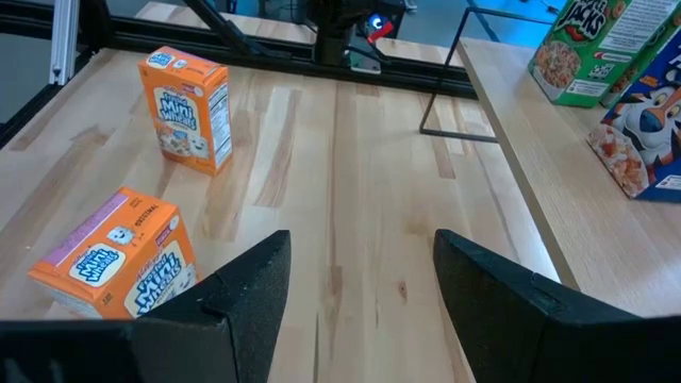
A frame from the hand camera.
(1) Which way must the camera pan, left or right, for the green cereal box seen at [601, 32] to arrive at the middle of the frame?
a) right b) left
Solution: a
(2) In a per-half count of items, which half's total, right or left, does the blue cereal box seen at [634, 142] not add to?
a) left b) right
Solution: a
